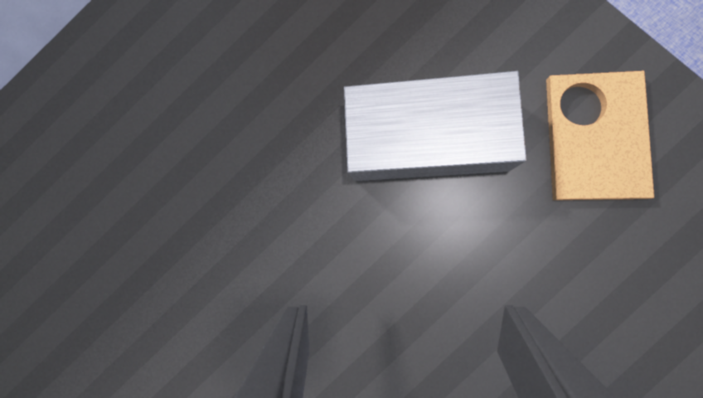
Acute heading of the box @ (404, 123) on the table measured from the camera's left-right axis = 3°
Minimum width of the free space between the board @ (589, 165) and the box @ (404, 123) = 1.2 inches
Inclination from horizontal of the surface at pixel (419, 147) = 0°
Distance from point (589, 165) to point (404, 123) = 5.7 inches
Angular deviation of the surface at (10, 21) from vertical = 0°
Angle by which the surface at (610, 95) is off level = 1°
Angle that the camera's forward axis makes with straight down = 9°
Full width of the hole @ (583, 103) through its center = 1.3 inches
